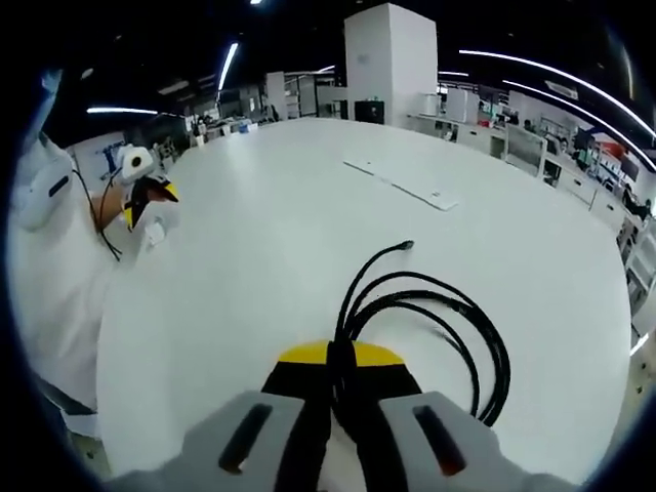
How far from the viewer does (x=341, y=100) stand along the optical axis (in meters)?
3.352

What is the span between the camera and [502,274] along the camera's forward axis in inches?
8.18

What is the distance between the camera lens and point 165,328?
0.551 ft

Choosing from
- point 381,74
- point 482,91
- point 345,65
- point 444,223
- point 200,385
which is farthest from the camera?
point 482,91

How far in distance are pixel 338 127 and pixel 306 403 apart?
4.003 ft

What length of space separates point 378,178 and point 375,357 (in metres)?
0.396

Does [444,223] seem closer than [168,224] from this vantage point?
Yes

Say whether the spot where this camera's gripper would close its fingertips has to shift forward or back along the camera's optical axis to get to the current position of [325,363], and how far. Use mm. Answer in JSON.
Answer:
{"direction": "back", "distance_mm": 39}

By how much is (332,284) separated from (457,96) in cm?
258.6

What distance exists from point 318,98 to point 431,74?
3.842 meters

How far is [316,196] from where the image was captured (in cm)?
37.6

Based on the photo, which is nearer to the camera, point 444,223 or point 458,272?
point 458,272

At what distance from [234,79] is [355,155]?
6.489 metres

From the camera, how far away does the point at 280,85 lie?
191.27 inches

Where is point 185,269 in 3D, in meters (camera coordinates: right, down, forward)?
(-0.213, 0.028, 0.241)

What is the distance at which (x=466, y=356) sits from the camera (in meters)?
0.141

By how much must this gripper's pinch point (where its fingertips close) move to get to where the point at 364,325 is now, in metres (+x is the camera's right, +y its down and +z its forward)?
(0.009, 0.010, 0.049)

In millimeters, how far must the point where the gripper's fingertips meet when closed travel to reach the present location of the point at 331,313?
66

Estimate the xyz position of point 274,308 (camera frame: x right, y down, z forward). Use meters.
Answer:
(-0.063, 0.057, 0.196)

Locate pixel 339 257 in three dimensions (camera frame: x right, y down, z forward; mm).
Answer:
(-1, 10, 248)

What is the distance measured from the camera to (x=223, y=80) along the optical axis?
400.2cm

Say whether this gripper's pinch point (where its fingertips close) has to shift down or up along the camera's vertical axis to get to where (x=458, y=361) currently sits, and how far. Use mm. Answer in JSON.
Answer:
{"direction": "down", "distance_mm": 36}

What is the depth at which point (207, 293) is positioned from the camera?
20.9cm

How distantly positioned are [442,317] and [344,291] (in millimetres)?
97

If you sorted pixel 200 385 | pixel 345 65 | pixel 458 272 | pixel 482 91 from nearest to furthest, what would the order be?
1. pixel 200 385
2. pixel 458 272
3. pixel 345 65
4. pixel 482 91

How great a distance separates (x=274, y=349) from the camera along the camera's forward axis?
16.3 cm

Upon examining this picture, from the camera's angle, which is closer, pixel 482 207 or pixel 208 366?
pixel 208 366
